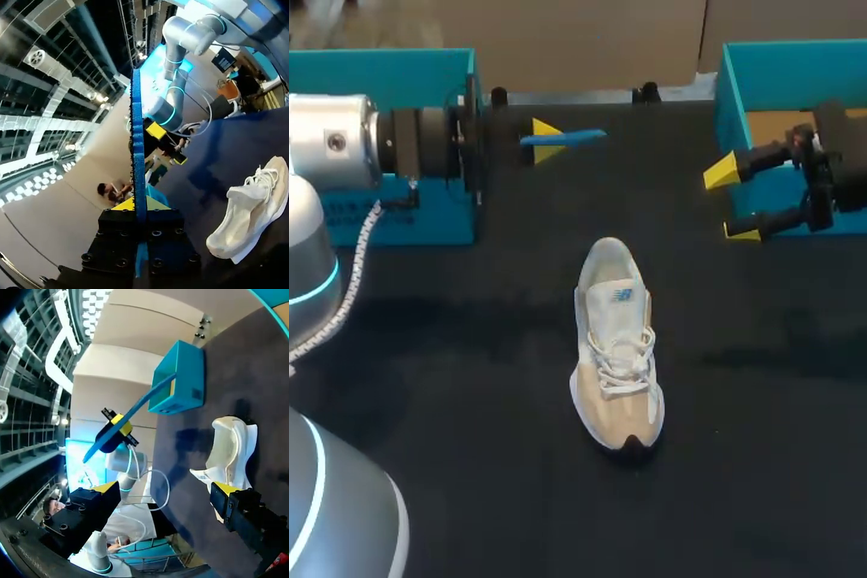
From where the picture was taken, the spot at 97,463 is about 1.71 meters away.
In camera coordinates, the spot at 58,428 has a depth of 6.15 meters.
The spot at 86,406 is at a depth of 1.77 meters.
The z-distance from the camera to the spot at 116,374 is 1.64 meters.
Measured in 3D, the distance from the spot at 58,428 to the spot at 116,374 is 6.47 meters.
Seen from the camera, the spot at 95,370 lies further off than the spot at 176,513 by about 1.00 meters.
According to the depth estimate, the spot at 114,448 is 0.35 meters from the camera.
